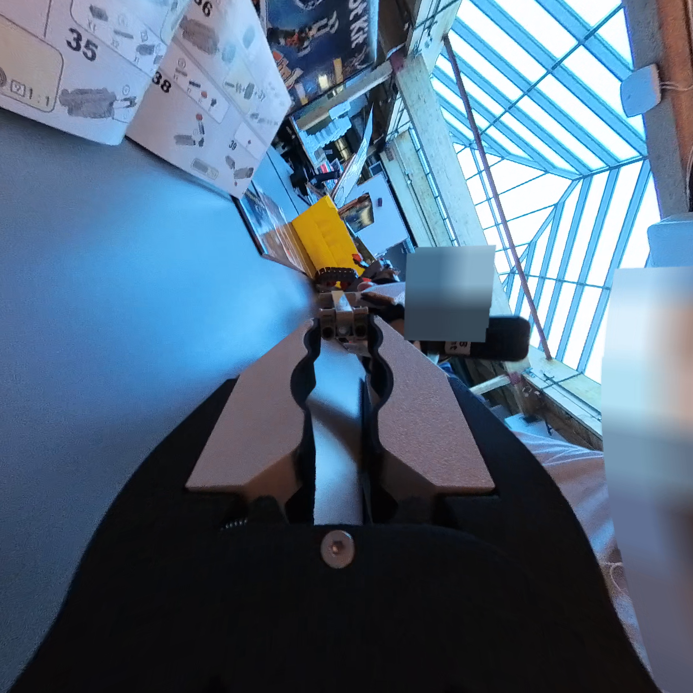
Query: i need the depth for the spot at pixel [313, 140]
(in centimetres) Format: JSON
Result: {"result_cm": 485.3}
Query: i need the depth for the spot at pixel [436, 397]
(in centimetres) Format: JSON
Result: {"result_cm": 8.7}
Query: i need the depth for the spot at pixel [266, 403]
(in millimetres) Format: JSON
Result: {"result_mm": 85}
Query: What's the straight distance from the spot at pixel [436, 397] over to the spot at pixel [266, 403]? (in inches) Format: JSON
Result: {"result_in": 2.0}
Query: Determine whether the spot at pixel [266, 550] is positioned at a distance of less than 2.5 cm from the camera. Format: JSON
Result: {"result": false}
